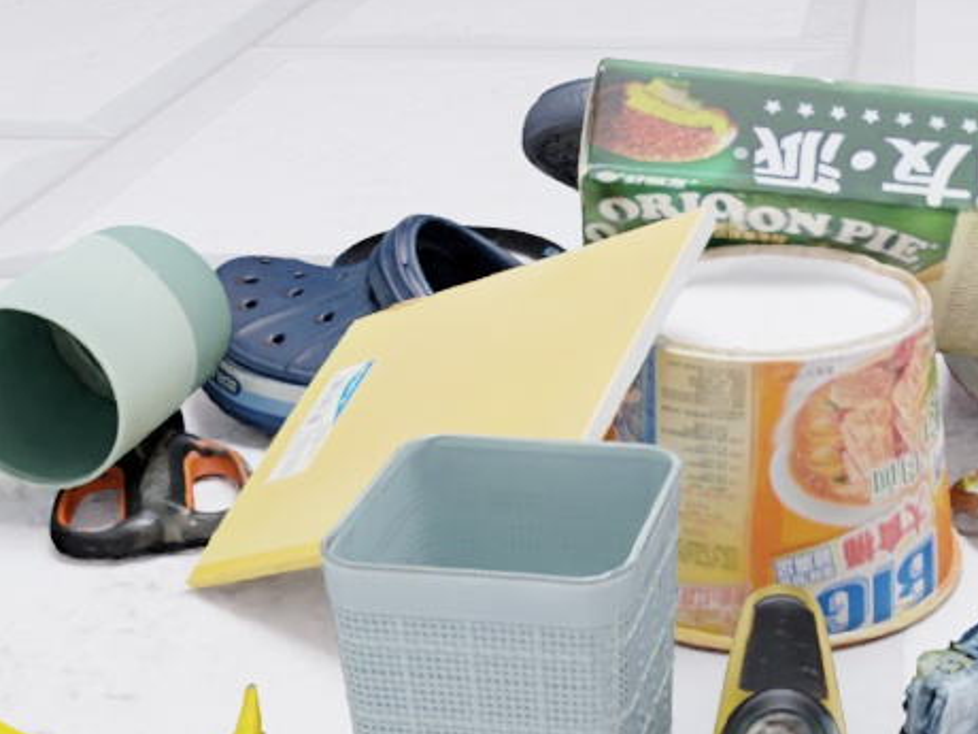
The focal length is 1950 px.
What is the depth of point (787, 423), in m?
0.689
